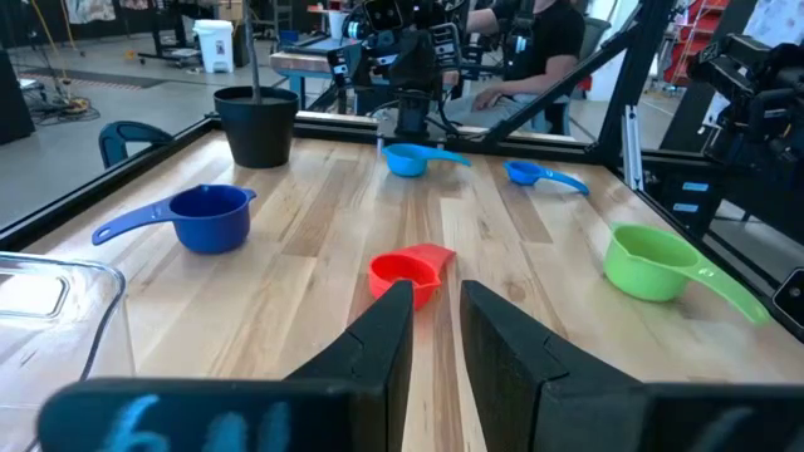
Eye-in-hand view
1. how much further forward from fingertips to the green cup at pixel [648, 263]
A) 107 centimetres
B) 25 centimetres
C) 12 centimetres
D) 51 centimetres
B) 25 centimetres
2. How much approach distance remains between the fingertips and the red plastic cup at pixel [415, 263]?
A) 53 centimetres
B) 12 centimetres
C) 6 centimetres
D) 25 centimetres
D) 25 centimetres
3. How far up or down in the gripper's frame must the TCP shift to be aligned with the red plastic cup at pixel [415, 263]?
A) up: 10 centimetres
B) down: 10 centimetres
B) down: 10 centimetres
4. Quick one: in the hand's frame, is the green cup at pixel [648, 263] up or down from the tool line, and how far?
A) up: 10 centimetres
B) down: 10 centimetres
B) down: 10 centimetres
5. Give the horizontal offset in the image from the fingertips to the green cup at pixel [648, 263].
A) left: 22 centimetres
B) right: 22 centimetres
B) right: 22 centimetres
